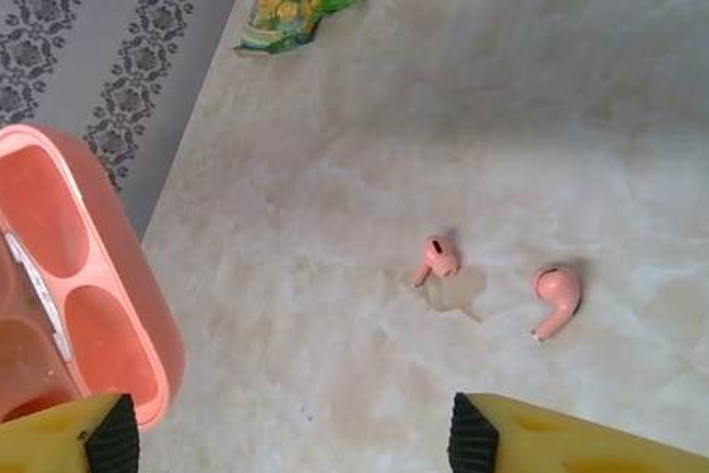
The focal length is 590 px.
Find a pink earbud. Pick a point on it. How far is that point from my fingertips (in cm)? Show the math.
Where the fingertips would meet: pixel (296, 423), depth: about 9.3 cm
Pink earbud: pixel (554, 283), depth: about 24.5 cm
Ahead = object depth - fingertip depth = 24.5 - 9.3 = 15.2 cm
Right of the fingertips: about 10.8 cm
Down from the fingertips: about 0.0 cm
Total distance = sqrt(ahead^2 + right^2 + down^2) = sqrt(15.2^2 + 10.8^2 + 0.0^2) = 18.6 cm
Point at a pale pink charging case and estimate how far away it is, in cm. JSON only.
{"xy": [69, 324], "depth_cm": 11.5}
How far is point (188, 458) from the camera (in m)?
0.463
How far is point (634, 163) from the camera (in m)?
0.249
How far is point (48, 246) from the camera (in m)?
0.114
